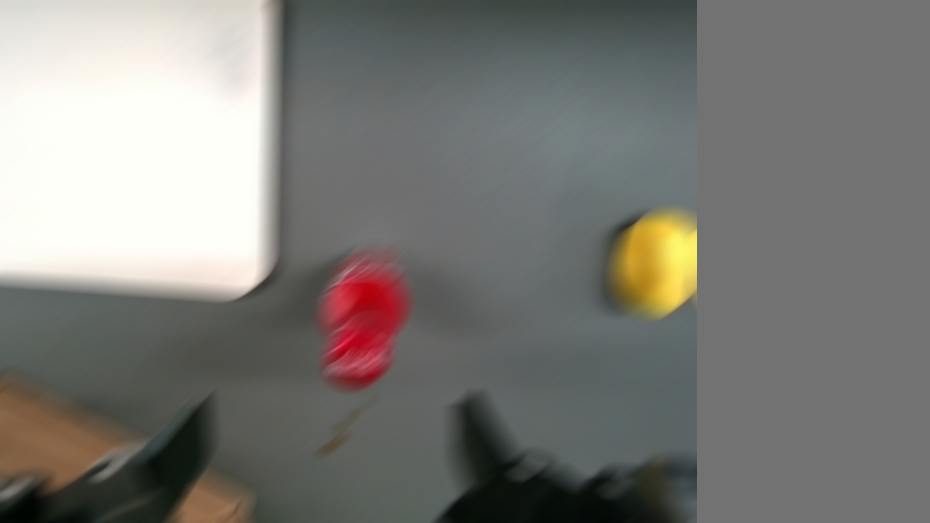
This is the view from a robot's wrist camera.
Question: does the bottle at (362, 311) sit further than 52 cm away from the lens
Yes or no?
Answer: no

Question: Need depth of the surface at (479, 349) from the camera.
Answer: 39.0 cm

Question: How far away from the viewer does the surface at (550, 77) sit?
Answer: 34.2 cm

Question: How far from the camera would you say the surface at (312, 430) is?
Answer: 41.4 cm

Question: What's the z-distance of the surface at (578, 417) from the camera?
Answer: 39.9 cm

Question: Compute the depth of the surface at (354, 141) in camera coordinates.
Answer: 35.8 cm

